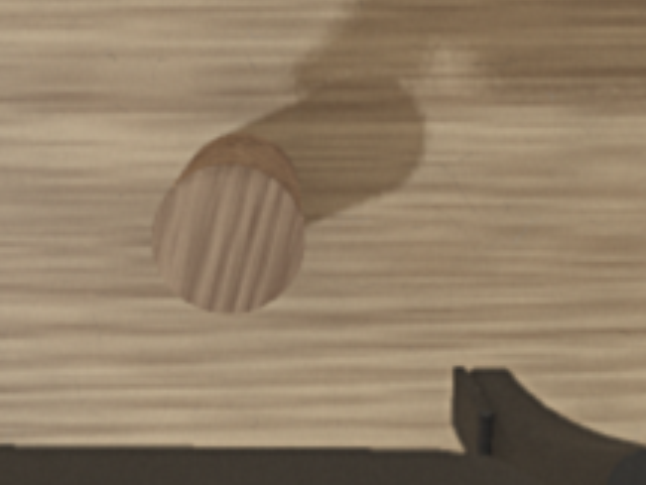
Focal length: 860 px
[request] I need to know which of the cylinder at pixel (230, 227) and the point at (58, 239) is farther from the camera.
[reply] point at (58, 239)
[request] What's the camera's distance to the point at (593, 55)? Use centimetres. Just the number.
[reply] 26.7
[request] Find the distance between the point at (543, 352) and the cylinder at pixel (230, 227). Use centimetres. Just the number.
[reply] 13.1
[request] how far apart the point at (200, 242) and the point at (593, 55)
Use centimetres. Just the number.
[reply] 14.0
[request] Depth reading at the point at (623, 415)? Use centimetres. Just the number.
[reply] 29.6
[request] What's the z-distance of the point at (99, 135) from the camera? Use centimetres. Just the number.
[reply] 26.5
